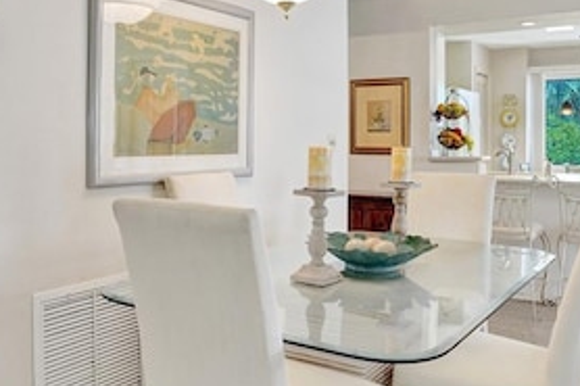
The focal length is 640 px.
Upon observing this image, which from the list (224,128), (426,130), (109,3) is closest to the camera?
(109,3)

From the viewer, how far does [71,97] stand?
2.44 meters

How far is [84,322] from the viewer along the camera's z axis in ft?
8.34

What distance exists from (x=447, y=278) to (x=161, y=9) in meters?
1.67

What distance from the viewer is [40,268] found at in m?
2.36

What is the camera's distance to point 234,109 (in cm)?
329

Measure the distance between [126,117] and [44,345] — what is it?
3.11 ft

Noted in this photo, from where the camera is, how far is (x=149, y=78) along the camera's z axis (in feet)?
9.08

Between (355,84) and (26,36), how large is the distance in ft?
12.0

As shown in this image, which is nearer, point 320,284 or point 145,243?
point 145,243

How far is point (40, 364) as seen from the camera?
2377 millimetres

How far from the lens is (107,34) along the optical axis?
2.56 meters

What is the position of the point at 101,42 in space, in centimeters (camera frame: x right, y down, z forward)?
(-76, -60, 253)

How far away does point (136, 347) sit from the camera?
2.79 m

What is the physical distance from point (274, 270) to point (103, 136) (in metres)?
0.88

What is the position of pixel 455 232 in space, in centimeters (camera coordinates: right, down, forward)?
(80, 18, 315)

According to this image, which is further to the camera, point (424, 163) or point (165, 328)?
point (424, 163)

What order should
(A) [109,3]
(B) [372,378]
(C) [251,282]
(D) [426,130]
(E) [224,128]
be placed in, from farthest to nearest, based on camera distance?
1. (D) [426,130]
2. (E) [224,128]
3. (A) [109,3]
4. (B) [372,378]
5. (C) [251,282]

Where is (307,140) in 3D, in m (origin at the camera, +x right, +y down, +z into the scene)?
(0.10, -0.33, 3.94)

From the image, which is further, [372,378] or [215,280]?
[372,378]

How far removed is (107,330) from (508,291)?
156 centimetres

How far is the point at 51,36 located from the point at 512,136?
22.8 feet

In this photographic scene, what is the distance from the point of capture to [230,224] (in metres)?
1.41
